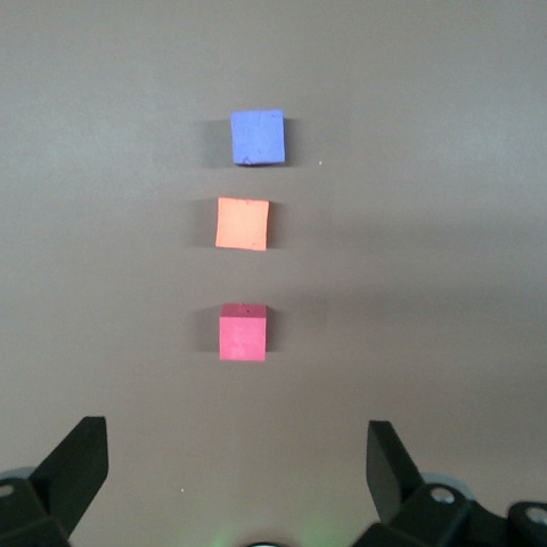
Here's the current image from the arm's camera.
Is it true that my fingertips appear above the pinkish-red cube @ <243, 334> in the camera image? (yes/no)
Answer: No.
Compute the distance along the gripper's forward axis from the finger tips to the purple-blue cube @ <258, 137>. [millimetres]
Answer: The purple-blue cube @ <258, 137>: 374 millimetres.
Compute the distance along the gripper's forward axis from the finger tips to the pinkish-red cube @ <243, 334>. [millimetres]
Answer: The pinkish-red cube @ <243, 334>: 406 millimetres.
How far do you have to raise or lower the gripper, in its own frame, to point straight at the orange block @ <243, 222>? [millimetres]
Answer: It's 97 millimetres up in the gripper's frame.
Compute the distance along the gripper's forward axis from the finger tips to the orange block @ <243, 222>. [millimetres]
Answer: The orange block @ <243, 222>: 386 millimetres.
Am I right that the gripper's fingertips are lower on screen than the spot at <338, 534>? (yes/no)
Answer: No.
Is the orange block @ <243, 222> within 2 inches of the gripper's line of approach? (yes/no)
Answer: No
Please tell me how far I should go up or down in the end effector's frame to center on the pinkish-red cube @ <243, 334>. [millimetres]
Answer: It's 46 millimetres down.
